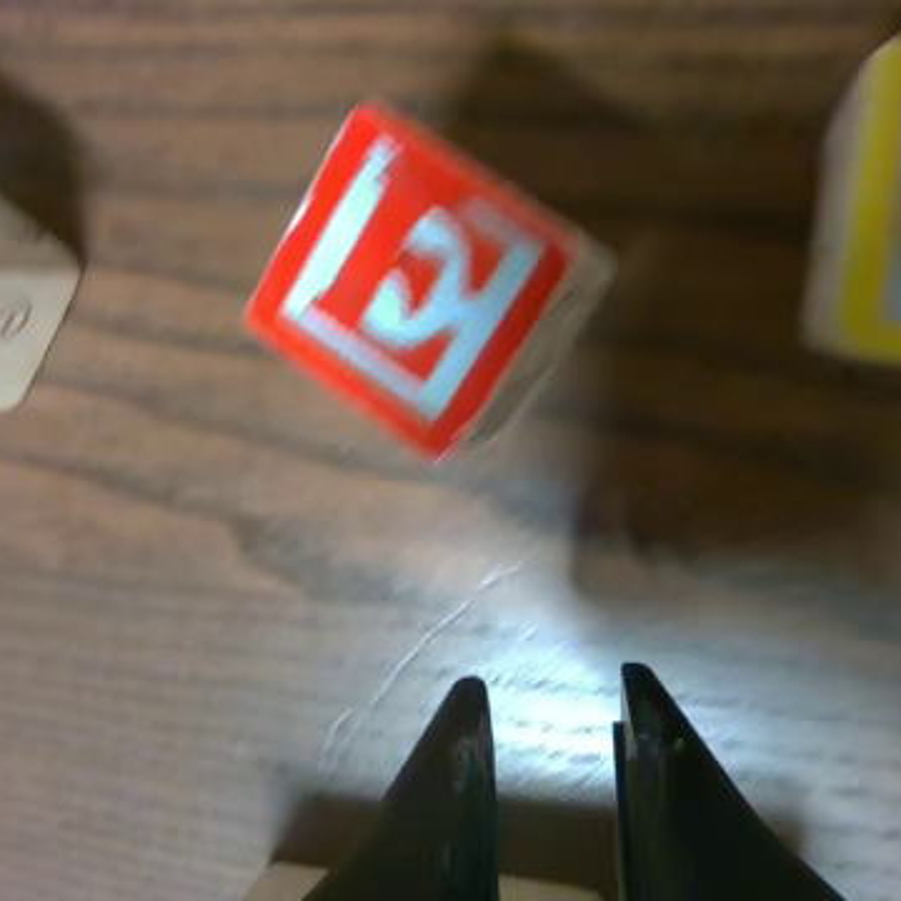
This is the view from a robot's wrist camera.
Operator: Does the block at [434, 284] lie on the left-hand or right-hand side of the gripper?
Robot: Confirmed: left.
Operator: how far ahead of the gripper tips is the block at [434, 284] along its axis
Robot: The block at [434, 284] is 0.6 in ahead.
